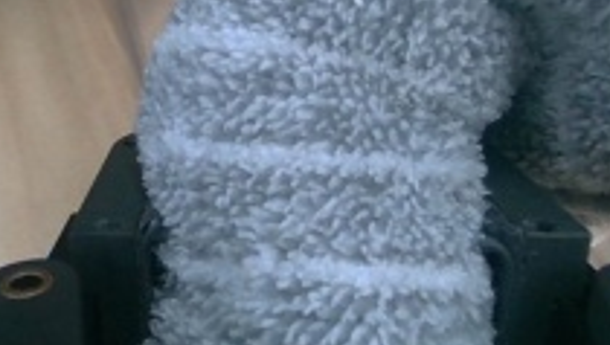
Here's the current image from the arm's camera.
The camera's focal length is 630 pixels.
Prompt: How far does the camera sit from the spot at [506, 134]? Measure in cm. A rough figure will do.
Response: 9 centimetres

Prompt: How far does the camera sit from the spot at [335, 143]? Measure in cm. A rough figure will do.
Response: 7 centimetres

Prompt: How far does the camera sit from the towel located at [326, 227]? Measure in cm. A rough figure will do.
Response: 7 centimetres

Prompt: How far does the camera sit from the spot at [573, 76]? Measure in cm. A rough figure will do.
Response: 8 centimetres

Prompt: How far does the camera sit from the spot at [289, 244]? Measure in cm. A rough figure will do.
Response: 7 centimetres

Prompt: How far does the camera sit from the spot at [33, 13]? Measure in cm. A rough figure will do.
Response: 25 centimetres

